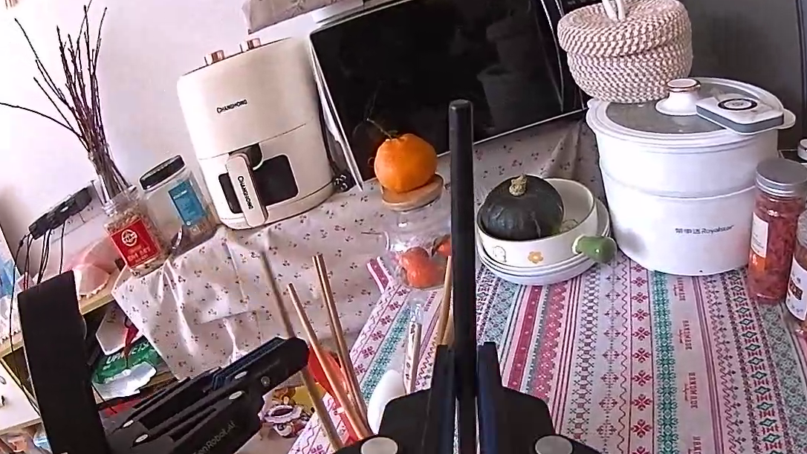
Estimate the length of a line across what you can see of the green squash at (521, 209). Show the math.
Real size ≈ 7.8 cm
Edge pixels: (521, 175), (521, 240)
Size in the image = 240 − 175 = 65 px
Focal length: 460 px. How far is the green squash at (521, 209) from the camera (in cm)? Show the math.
Distance = focal length × real size ÷ size in the image = 460 × 7.8 ÷ 65 = 55.2 cm
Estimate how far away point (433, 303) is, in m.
0.584
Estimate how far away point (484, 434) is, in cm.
8.4
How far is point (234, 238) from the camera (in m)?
0.721
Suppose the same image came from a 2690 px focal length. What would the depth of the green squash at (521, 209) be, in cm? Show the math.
Distance = focal length × real size ÷ size in the image = 2690 × 7.8 ÷ 65 = 322.8 cm
